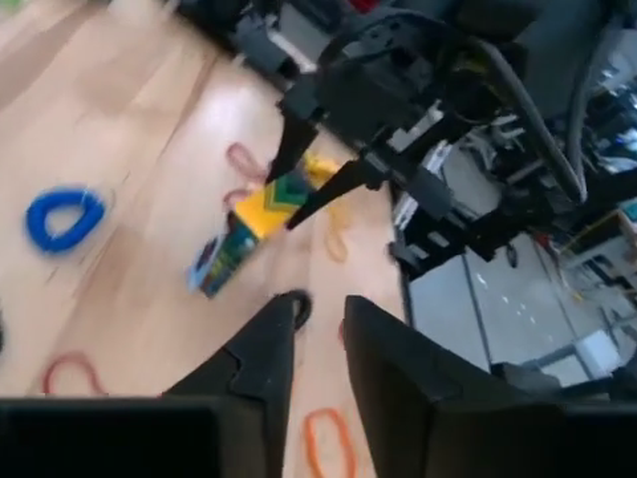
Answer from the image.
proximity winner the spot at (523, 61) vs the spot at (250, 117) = spot at (523, 61)
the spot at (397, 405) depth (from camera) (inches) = 2.8
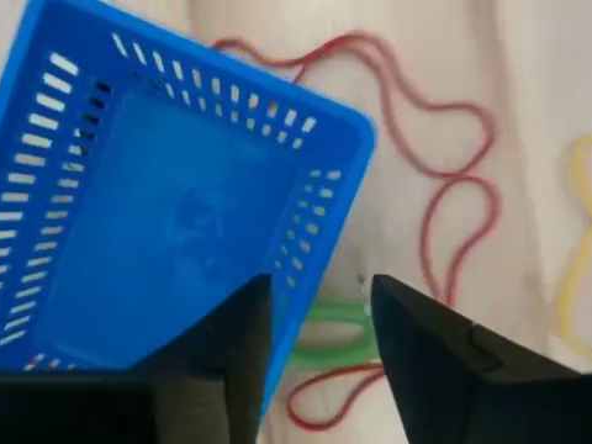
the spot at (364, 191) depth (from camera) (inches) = 7.1
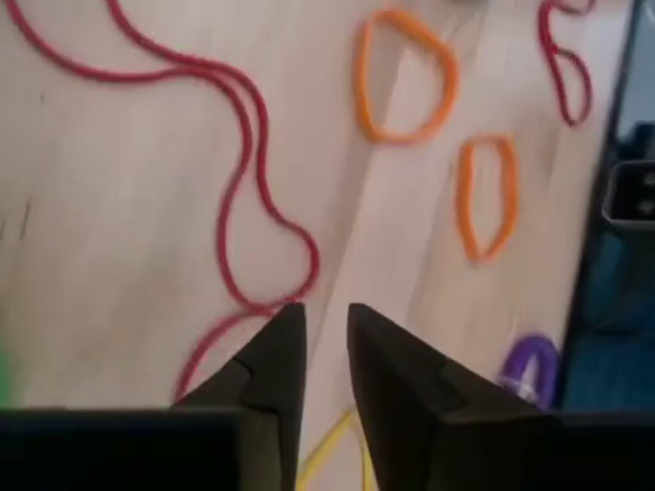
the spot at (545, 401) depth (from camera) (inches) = 11.1
